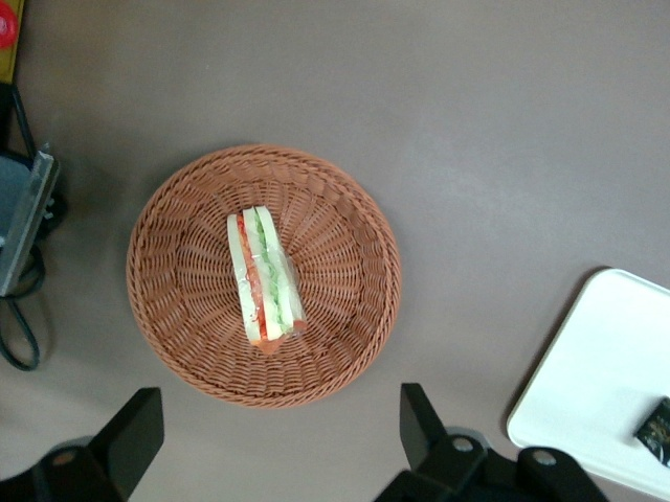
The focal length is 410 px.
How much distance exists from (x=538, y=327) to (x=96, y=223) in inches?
21.86

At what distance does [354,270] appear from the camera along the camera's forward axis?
48.0 centimetres

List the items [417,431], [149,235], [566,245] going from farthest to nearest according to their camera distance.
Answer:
[566,245], [149,235], [417,431]

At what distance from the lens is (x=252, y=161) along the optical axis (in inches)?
16.17

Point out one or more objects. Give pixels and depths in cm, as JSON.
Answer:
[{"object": "tray", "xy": [597, 388], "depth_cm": 53.3}, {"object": "sandwich", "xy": [264, 276], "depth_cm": 39.5}, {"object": "basket", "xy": [169, 315], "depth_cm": 46.8}]

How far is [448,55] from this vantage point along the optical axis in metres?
0.441

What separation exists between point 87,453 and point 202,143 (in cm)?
40.3

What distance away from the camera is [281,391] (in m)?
0.475

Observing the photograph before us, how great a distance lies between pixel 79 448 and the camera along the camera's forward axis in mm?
106

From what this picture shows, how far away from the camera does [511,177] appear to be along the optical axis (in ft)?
1.549

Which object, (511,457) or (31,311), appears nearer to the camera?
(31,311)

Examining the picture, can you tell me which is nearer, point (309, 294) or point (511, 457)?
point (309, 294)

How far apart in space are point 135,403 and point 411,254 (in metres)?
0.396

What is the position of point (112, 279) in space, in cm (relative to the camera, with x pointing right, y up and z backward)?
(-27.2, -2.8, -48.8)

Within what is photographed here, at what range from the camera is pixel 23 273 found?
467 millimetres

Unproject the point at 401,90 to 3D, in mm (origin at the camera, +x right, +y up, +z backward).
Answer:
(70, 184, -448)

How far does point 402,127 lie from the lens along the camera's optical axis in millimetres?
456

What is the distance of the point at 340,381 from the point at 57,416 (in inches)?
15.03
